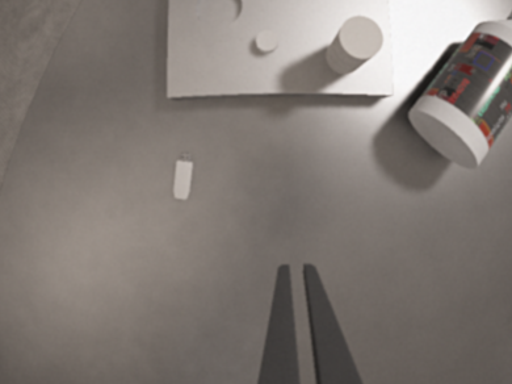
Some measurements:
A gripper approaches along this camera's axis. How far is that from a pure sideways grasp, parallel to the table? 81 degrees.
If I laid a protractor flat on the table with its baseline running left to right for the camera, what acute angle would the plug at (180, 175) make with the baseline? 82 degrees.
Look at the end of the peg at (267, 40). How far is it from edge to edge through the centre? 1.6 cm.
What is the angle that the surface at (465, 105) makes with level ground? 24 degrees.
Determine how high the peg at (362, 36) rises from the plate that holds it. 5.6 cm.
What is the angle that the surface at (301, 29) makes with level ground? 0 degrees.
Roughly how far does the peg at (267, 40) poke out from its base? 0.9 cm.
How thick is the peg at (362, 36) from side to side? 2.9 cm.
